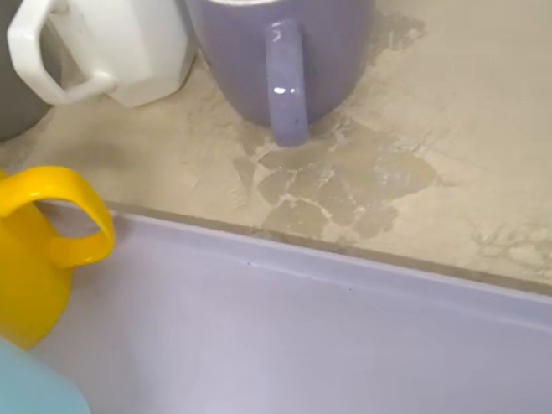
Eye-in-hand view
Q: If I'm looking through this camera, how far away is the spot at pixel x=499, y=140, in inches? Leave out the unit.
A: 11.8
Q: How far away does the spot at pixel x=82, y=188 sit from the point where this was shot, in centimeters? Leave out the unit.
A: 23.5
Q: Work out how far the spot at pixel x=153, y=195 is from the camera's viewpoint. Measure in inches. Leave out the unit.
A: 12.3
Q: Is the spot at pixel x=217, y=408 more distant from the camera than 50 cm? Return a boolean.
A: false
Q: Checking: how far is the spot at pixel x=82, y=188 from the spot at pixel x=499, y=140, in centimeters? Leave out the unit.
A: 19.4
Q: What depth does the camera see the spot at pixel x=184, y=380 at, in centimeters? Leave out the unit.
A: 25.6
